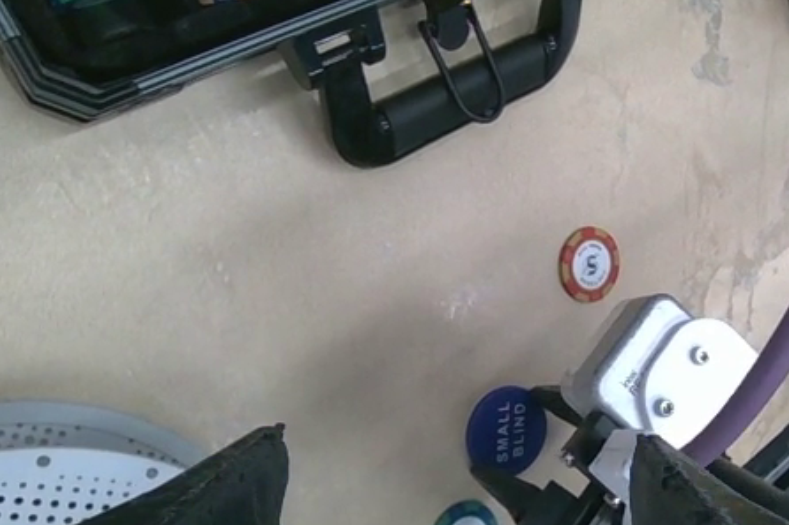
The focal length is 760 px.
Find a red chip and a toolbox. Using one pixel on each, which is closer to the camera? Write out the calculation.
Red chip: at (589, 251), depth: about 40.4 cm
Toolbox: at (110, 32), depth: about 24.0 cm
Depths: 24.0 < 40.4
Closer to the camera: toolbox
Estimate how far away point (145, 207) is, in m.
0.28
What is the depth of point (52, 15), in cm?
22.9
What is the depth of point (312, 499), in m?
0.34
